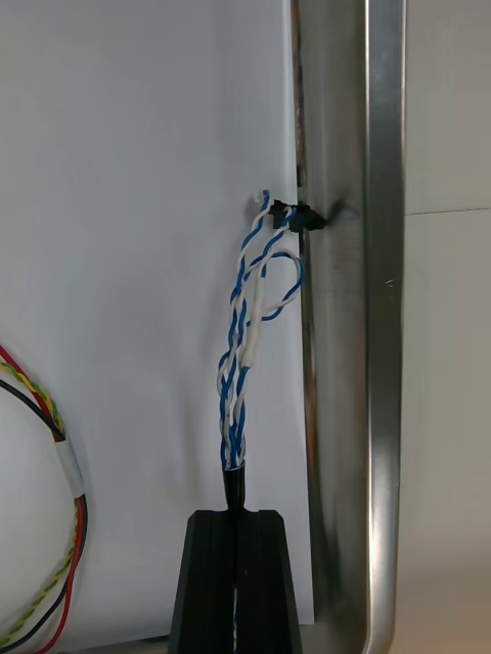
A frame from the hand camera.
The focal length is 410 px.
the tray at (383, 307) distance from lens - 117 millimetres
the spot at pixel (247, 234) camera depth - 135 millimetres
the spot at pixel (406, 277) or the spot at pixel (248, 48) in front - the spot at pixel (248, 48)
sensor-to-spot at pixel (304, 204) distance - 134 millimetres
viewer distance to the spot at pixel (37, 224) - 126 millimetres
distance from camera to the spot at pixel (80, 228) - 128 millimetres
